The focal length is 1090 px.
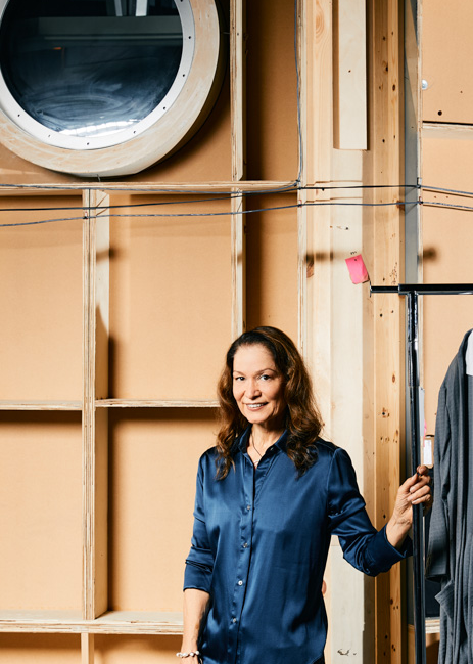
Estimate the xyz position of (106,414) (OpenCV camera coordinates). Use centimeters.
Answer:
(-43, 28, 364)

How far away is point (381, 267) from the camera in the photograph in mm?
3390

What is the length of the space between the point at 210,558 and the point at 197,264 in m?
1.20

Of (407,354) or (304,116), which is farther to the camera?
(304,116)

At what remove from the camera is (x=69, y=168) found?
3.52 m

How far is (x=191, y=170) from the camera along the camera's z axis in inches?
146

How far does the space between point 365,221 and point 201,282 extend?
1.99ft

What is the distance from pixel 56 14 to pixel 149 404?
131cm

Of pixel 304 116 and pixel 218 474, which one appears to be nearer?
pixel 218 474

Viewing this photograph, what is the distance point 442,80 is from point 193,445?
1.49m

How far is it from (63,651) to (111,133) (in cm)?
168

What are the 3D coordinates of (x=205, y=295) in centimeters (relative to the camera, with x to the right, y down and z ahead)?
(-10, -12, 367)

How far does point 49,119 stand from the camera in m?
3.61

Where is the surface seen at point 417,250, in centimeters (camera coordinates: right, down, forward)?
(55, -25, 332)

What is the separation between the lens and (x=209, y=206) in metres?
3.67

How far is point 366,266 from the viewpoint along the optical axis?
11.2 ft

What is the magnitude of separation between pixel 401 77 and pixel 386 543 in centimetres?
154

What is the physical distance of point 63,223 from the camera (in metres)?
3.72

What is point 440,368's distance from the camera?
3.64 m

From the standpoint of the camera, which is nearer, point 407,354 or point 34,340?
point 407,354

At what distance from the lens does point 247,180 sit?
3573 mm
